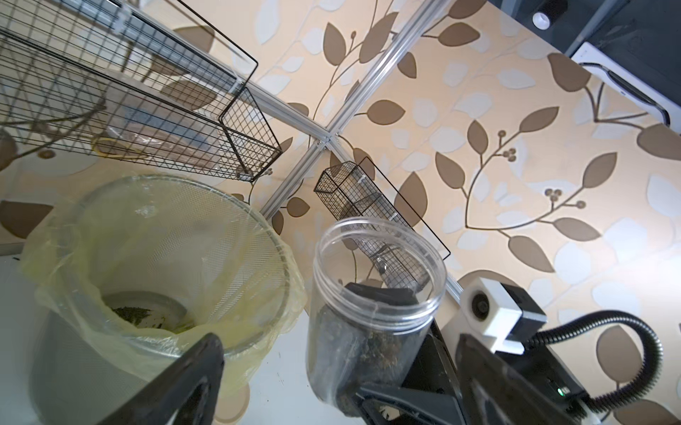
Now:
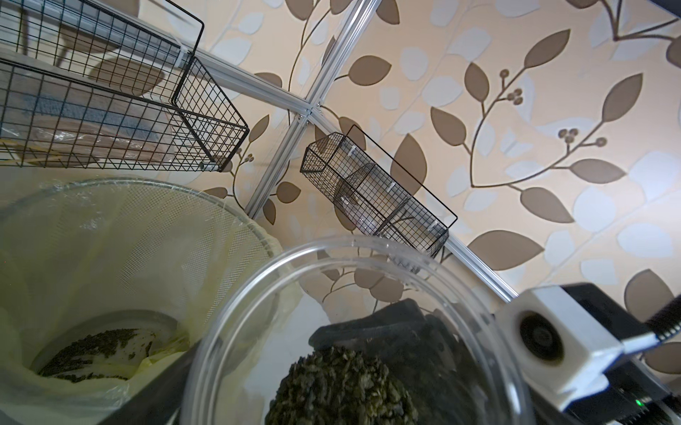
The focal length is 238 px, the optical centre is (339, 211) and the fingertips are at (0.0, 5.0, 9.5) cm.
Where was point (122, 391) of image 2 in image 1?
[173, 342]
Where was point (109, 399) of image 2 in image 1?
[161, 346]
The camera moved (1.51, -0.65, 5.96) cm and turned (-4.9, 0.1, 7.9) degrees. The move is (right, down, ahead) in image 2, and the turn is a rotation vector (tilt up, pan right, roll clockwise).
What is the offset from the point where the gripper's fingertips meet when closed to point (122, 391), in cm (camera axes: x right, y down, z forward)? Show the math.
Same point in image 1: (173, 342)
Lens distortion: small
With the camera's turn undone = (173, 342) rotated by (4.9, -0.1, -7.9) degrees = (197, 337)
Shift in x = 197 - 122 = 75 px
Pixels from centre = 197 - 339 = -142 px
Depth = (focal length * move right - pixels from centre * move ahead) / shift = (238 * 1.51 - (-142) * 5.96) / 75 = (359.38 - (-846.32)) / 75 = 1205.7 / 75 = 16.1 cm
Right of the camera ≈ -14.7 cm
Down from the camera ≈ 11.5 cm
From the fingertips = (right, down, depth) - fingertips = (-14.7, 11.5, 16.1) - (0.0, 5.0, 9.5) = (-14.7, 6.5, 6.6) cm
Between the fingers? no
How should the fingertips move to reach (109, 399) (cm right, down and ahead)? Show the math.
Same point in image 1: (161, 346)
Lens distortion: small
With the camera's turn undone = (161, 346) rotated by (4.9, -0.1, -7.9) degrees = (187, 342)
Shift in x = 187 - 109 = 78 px
Pixels from centre = 187 - 339 = -152 px
Depth = (focal length * move right - pixels from centre * move ahead) / shift = (238 * 1.51 - (-152) * 5.96) / 78 = (359.38 - (-905.92)) / 78 = 1265.3 / 78 = 16.2 cm
Right of the camera ≈ -15.7 cm
Down from the camera ≈ 12.0 cm
From the fingertips = (right, down, depth) - fingertips = (-15.7, 12.0, 16.2) - (0.0, 5.0, 9.5) = (-15.7, 7.0, 6.7) cm
Between the fingers? no
